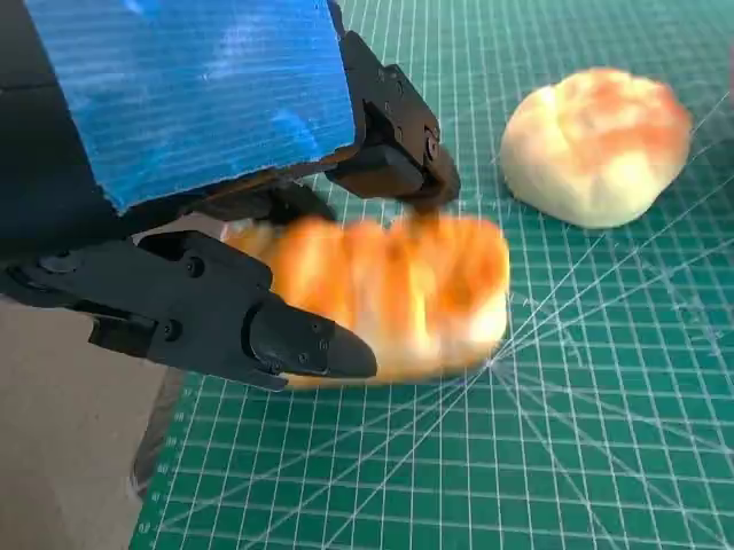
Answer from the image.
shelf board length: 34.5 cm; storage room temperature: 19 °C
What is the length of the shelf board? The shelf board is 34.5 cm long.
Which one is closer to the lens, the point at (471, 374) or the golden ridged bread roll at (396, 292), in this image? I'd say the golden ridged bread roll at (396, 292).
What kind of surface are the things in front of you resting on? A green cutting mat with white grid lines
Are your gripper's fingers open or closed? The gripper's fingers are open.
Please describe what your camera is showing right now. A black gripper with a blue patch on it is reaching over a ridged, golden-brown bread roll on a green gridded mat, with a rounder roll off to the right.
